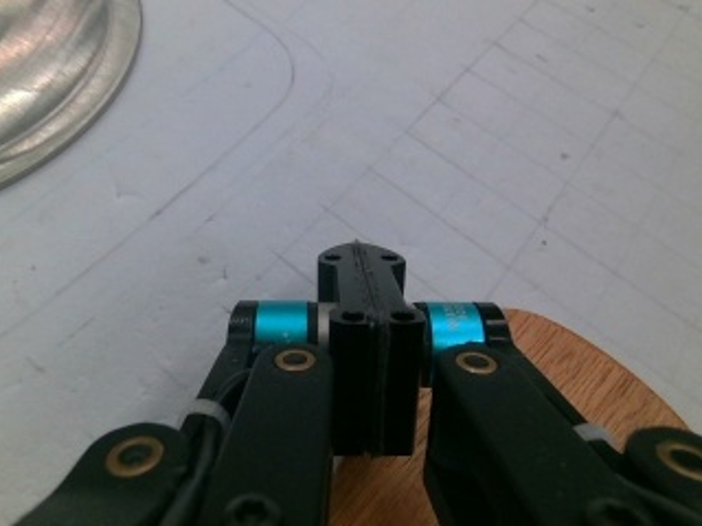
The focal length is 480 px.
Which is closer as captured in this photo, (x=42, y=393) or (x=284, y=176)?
(x=42, y=393)

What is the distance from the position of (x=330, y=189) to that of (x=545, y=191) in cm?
6.5

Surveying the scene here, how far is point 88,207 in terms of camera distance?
0.119 meters

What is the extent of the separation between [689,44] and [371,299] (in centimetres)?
19.5

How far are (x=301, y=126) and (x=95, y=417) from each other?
0.316 feet

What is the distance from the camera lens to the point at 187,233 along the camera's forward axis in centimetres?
12.0

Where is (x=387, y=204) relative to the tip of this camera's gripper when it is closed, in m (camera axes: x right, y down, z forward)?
(0.010, -0.024, 0.021)

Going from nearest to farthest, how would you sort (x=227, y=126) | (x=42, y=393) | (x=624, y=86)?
(x=42, y=393) < (x=227, y=126) < (x=624, y=86)

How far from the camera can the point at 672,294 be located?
138 millimetres

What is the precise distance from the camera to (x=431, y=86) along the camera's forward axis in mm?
161

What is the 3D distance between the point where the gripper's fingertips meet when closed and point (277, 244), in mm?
25

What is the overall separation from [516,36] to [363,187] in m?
0.096

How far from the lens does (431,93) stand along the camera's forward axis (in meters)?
0.159

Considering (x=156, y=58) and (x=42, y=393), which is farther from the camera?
(x=156, y=58)

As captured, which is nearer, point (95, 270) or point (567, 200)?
point (95, 270)

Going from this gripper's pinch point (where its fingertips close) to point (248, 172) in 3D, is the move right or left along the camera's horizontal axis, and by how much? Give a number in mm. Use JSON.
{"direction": "left", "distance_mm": 29}

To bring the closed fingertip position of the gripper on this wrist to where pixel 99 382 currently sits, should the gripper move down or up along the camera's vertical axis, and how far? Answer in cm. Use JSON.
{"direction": "down", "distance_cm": 1.9}

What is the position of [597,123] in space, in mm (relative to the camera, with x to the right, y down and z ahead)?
(82, -47, 166)

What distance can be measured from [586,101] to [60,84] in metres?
0.169

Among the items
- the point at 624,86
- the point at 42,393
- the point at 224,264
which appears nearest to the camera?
the point at 42,393

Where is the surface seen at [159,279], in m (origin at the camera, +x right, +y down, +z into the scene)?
(-0.047, 0.004, 0.114)

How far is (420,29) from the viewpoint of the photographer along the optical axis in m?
0.173

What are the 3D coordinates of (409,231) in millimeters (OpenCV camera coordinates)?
(16, -9, 133)

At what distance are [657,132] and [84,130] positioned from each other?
0.599 ft

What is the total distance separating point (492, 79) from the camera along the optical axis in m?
0.167

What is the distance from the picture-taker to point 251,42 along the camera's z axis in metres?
0.156

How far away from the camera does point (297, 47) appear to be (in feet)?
0.521
